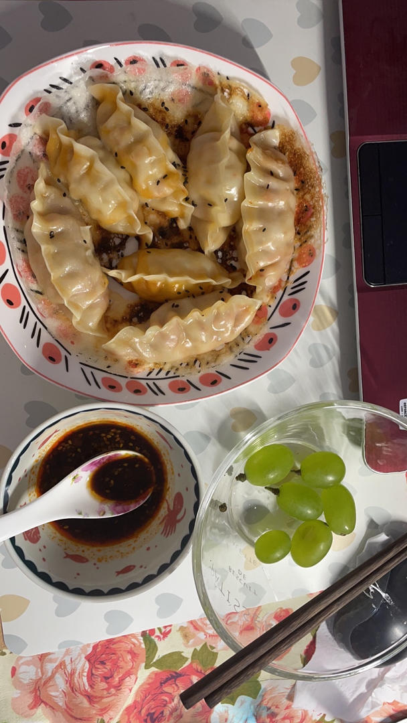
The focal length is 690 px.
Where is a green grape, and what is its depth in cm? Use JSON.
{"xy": [339, 509], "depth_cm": 36.2}
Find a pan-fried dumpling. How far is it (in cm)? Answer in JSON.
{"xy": [69, 254], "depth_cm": 35.7}
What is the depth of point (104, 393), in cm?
36.2
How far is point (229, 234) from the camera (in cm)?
39.2
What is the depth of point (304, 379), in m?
0.397
